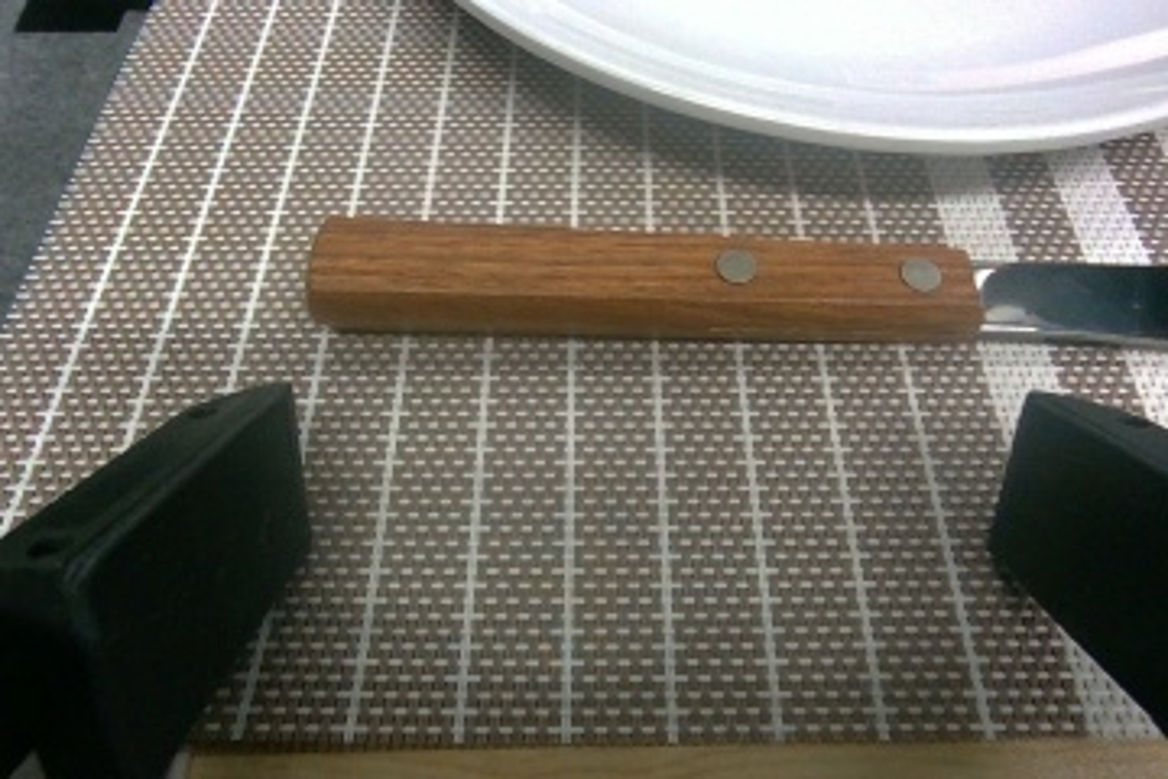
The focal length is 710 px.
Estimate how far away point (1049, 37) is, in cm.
13.8
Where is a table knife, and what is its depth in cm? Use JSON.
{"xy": [403, 277], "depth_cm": 10.0}
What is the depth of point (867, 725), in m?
0.084
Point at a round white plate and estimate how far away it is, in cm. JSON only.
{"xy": [945, 76], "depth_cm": 13.2}
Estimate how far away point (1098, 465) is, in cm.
7.0
